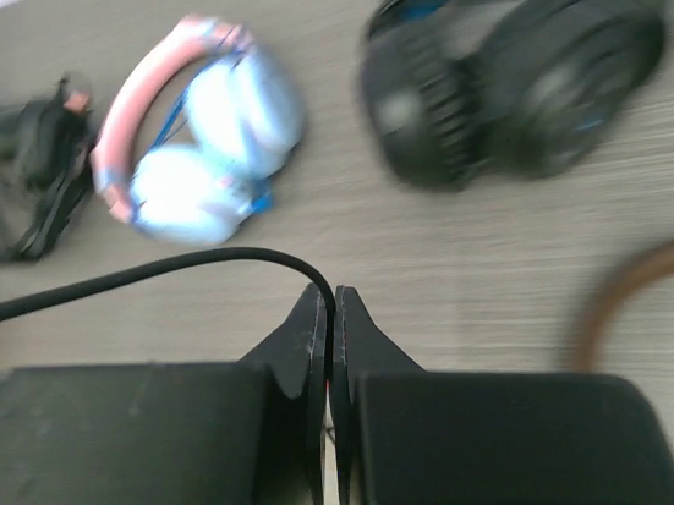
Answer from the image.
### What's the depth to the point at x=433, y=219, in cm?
32.2

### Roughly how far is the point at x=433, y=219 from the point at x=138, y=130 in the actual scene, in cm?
30.6

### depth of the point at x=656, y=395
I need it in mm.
250

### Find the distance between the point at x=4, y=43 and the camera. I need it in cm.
59.9

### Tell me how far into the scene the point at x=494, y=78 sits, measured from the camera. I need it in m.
0.228

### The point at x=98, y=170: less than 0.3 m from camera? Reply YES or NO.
NO.

